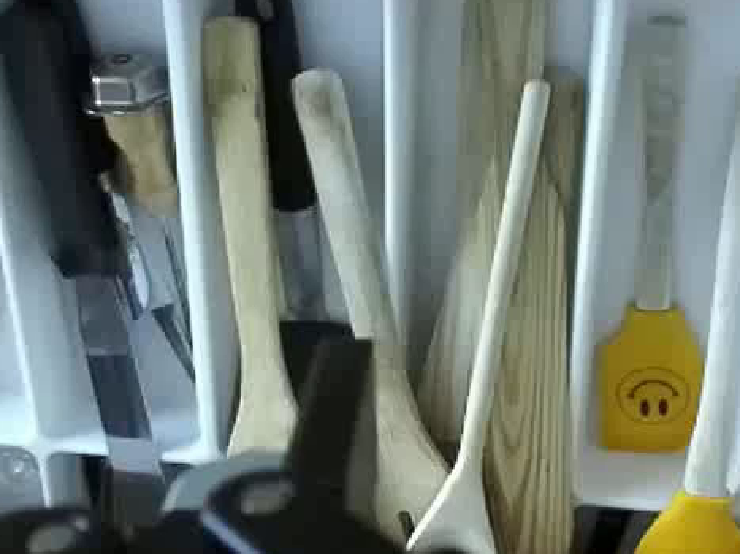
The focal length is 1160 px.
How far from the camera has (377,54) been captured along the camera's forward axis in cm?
52.8

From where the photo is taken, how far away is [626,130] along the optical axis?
1.674 feet

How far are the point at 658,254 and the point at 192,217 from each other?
8.77 inches

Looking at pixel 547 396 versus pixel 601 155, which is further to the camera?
pixel 547 396

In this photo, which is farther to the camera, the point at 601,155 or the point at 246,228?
the point at 246,228

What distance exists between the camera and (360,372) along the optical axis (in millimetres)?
147

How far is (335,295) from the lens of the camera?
590 millimetres

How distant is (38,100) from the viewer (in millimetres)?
544

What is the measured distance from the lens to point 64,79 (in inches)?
21.36

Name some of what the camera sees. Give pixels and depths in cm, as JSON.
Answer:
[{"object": "black-handled knife", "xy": [76, 209], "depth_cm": 56.6}]

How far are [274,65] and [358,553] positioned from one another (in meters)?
0.441

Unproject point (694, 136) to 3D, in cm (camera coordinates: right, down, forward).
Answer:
(15.0, -6.5, 52.3)

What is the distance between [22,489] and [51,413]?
9.1 centimetres

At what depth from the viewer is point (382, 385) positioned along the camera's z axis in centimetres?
56.6

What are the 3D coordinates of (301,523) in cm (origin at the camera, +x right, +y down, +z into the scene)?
(-0.6, 2.4, 11.3)

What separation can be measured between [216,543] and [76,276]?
492mm

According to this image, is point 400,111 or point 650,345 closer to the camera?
point 400,111

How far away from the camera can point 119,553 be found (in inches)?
4.43
